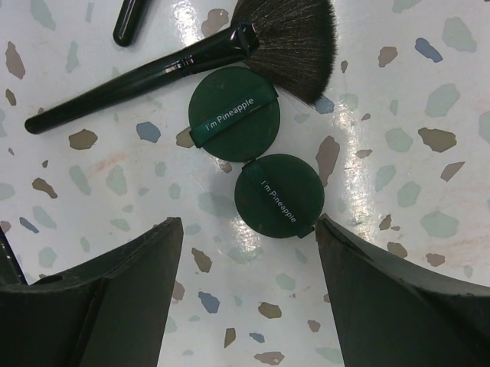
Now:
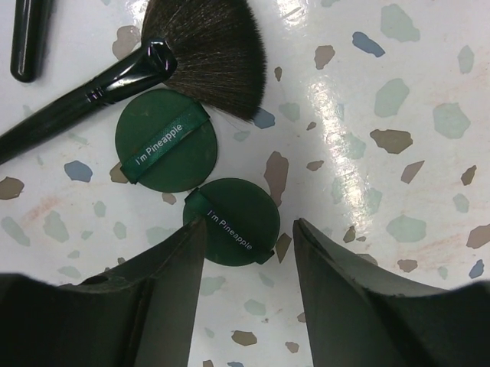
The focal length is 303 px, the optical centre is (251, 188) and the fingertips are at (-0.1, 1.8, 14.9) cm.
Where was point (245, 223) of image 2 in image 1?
[293, 197]
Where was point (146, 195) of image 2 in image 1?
[205, 161]
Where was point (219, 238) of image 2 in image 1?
[266, 209]
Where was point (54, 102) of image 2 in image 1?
[140, 67]
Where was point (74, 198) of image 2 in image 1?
[139, 156]
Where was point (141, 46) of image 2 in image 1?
[230, 26]
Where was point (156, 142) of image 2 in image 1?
[227, 112]
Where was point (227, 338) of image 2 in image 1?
[253, 308]
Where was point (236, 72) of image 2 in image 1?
[309, 59]
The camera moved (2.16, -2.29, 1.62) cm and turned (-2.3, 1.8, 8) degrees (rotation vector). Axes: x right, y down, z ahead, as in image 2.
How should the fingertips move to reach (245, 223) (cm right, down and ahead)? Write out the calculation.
Match in image 1: (293, 197)
Lens distortion: small
With the camera's turn undone = (293, 197) rotated by (2.3, -1.8, -8) degrees = (283, 180)
Parallax in y = 180 - 223 = -43 px
Pixels from centre = 180 - 188 = -8 px
Depth = (focal length * move down - pixels from centre * move ahead) / parallax = (303 * (-2.29) - (-8) * 1.62) / (-43) = (-693.87 - (-12.96)) / (-43) = -680.91 / (-43) = 15.8 cm
Right of the camera = (x - centre x) * depth / focal length = (245 - 251) * 15.8 / 303 = -0.3 cm
Down from the camera = (y - centre y) * depth / focal length = (223 - 188) * 15.8 / 303 = 1.8 cm
Offset = (right, down, depth) - fingertips = (-0.3, 1.8, 15.8) - (-0.1, 1.8, 14.9) = (-0.2, 0.0, 0.9) cm
Between the fingers? maybe
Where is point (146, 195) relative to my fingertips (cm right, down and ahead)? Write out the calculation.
Match in image 1: (205, 161)
Lens distortion: small
With the camera's turn undone = (205, 161) rotated by (2.3, -1.8, -8) degrees = (191, 156)
Parallax in x = 191 - 146 = 45 px
Pixels from centre = 191 - 251 = -60 px
Depth = (focal length * move right - pixels from centre * move ahead) / parallax = (303 * 2.16 - (-60) * 1.62) / 45 = (654.48 - (-97.2)) / 45 = 751.68 / 45 = 16.7 cm
Right of the camera = (x - centre x) * depth / focal length = (146 - 251) * 16.7 / 303 = -5.8 cm
Down from the camera = (y - centre y) * depth / focal length = (195 - 188) * 16.7 / 303 = 0.4 cm
Offset = (right, down, depth) - fingertips = (-5.8, 0.4, 16.7) - (-0.1, 1.8, 14.9) = (-5.7, -1.4, 1.8) cm
Between the fingers? no
